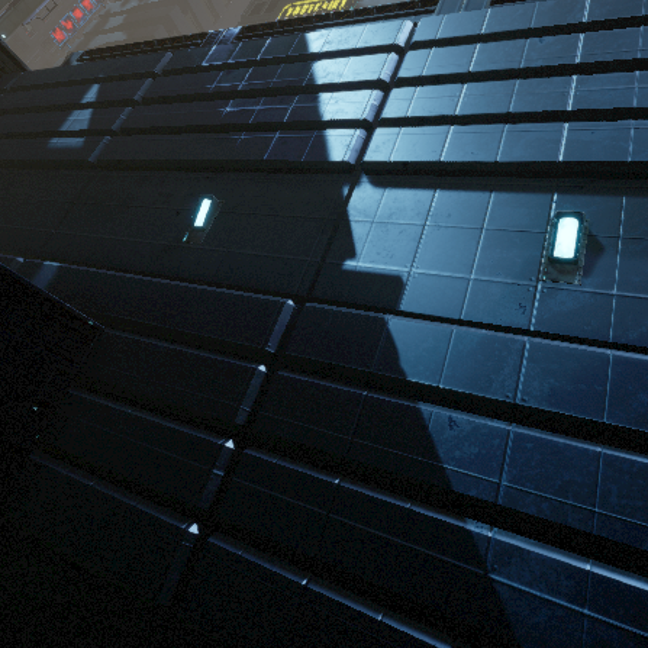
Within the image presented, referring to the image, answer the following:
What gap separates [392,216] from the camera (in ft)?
20.9

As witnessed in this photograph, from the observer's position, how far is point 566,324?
15.9 ft

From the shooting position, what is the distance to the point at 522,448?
4280 mm

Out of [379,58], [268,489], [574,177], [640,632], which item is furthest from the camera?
[379,58]

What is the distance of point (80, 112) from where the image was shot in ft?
35.7

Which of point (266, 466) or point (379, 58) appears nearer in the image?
point (266, 466)

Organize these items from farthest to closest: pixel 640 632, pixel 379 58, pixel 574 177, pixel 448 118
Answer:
1. pixel 379 58
2. pixel 448 118
3. pixel 574 177
4. pixel 640 632

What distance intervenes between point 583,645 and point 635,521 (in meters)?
1.02

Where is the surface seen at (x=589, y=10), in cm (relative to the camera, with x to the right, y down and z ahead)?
(402, -474, 661)

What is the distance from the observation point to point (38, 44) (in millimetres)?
57740

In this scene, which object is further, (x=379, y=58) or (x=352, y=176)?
(x=379, y=58)

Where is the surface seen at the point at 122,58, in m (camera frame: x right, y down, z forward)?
(-5.08, -6.73, 11.55)

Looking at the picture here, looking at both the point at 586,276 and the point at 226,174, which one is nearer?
the point at 586,276

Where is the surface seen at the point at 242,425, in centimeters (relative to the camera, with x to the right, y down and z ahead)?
(-93, 117, 553)

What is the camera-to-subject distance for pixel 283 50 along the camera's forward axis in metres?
9.09

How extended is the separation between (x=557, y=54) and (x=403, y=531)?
6.73 m

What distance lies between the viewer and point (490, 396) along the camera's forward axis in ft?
15.1

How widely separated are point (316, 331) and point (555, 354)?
265 cm

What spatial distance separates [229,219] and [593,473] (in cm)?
603

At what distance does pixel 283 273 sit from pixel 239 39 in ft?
25.7

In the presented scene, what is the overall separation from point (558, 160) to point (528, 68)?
1947mm

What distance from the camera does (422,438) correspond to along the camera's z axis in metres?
4.65

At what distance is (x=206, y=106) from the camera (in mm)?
9057
